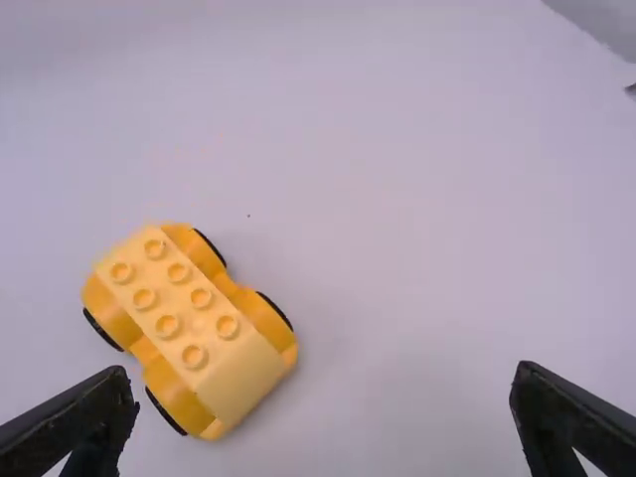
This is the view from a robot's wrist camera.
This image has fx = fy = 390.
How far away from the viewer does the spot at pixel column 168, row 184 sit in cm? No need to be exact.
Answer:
23 centimetres.
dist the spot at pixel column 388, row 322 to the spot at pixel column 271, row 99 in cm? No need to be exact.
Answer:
17 centimetres.
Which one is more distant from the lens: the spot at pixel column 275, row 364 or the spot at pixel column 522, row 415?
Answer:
The spot at pixel column 275, row 364.
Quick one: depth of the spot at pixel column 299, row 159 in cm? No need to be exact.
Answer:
24 centimetres.
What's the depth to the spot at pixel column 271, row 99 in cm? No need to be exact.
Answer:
27 centimetres.
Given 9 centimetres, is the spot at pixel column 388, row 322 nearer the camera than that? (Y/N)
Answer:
N.
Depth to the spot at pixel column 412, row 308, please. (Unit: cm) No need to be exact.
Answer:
20 centimetres.
